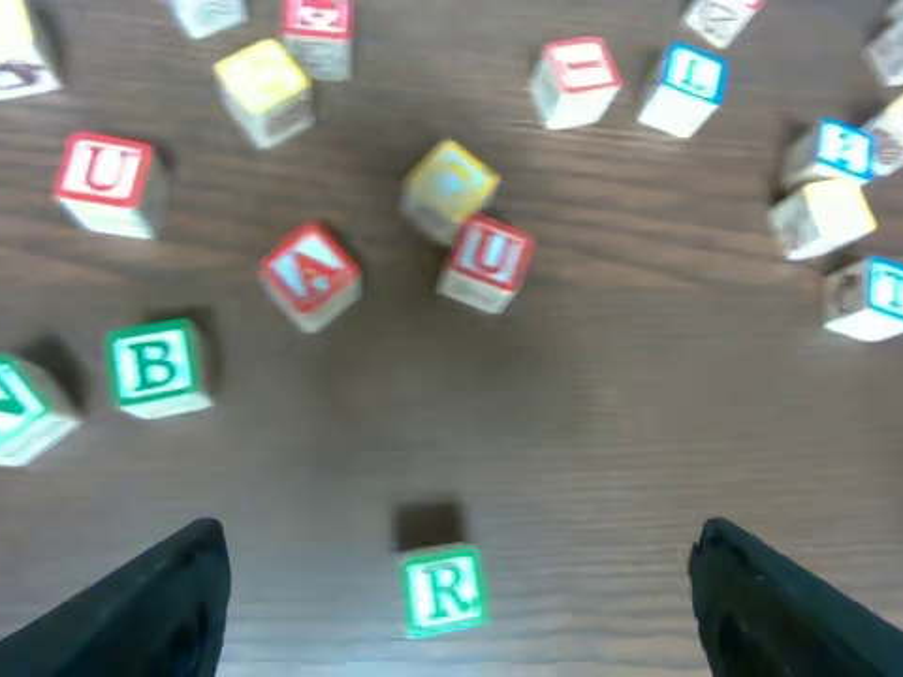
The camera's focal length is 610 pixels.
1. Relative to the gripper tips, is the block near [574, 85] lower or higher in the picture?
In the picture, the block near [574, 85] appears higher than the gripper tips.
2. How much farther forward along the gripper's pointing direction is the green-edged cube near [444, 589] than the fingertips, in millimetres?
The remaining forward travel before the fingers are even with the green-edged cube near [444, 589] is 91 millimetres.
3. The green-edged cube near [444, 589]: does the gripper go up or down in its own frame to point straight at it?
To aim directly at the green-edged cube near [444, 589], the end effector must shift, in its own frame, down.
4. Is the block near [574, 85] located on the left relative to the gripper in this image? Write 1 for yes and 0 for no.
0
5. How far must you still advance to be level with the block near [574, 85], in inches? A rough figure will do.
The approach depth from the fingertips to the block near [574, 85] is about 10 inches.
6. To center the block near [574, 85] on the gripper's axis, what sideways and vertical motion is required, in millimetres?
To line the gripper up with the block near [574, 85] in its own frame, it should move 58 millimetres to the right and 53 millimetres up.
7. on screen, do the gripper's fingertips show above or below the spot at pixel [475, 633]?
The gripper's fingertips appear above the spot at pixel [475, 633] in the image.
